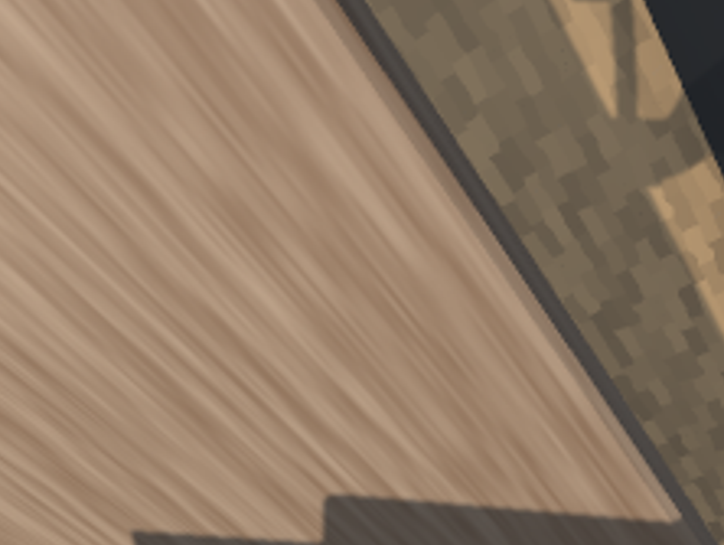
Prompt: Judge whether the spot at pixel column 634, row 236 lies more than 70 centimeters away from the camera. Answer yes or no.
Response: Yes

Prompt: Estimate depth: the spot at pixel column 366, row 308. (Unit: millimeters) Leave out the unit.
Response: 135

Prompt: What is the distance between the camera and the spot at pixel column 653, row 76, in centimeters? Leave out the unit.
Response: 94.0

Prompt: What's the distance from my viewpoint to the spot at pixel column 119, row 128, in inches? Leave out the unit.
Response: 4.5

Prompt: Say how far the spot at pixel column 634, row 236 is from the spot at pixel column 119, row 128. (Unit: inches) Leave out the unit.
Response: 39.7

